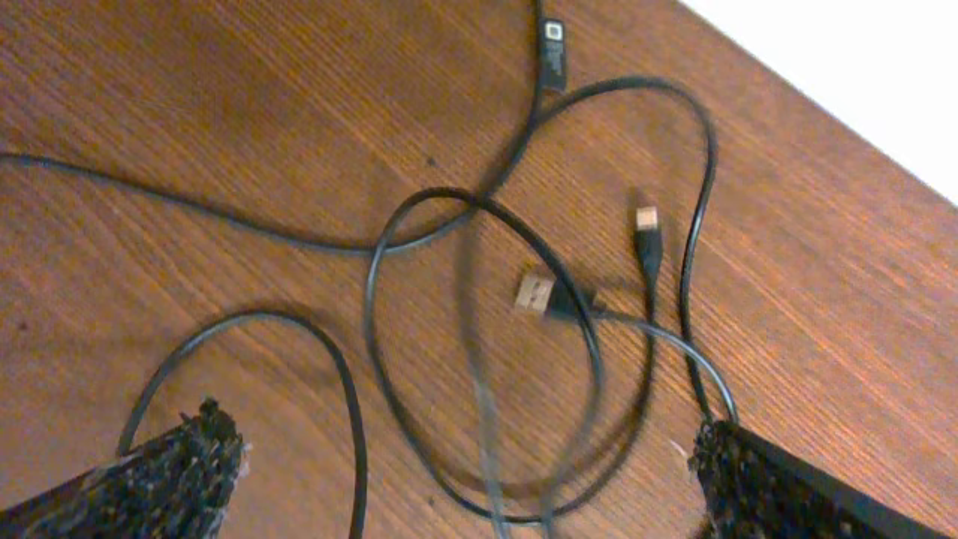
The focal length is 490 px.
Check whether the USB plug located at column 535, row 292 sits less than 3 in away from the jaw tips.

No.

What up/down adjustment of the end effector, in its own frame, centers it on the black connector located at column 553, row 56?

2.5 in up.

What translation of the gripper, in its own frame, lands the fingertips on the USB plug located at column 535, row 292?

0.9 in right / 1.0 in down / 4.3 in forward.

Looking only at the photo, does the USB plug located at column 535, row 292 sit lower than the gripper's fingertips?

No.

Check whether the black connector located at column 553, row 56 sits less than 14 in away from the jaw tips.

Yes.

